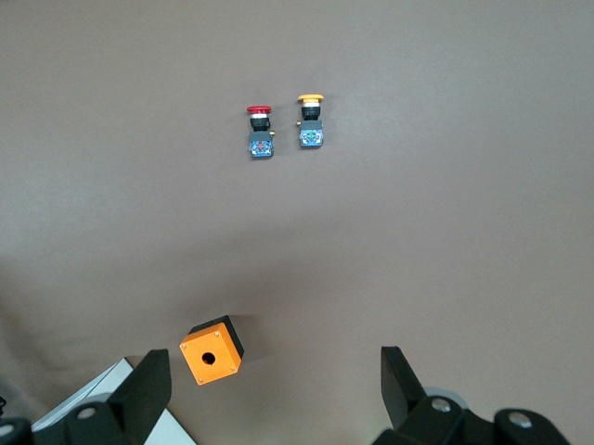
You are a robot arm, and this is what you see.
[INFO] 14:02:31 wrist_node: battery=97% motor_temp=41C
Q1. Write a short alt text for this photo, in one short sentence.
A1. Two push-button switches and an orange and black box lie on a plain grey surface, with dark gripper fingers at the bottom edge.

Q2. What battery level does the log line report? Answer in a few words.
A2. 97%

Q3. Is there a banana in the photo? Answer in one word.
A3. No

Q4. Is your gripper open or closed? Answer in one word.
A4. Open

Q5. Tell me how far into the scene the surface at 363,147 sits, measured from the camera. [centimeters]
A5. 57.3 centimetres

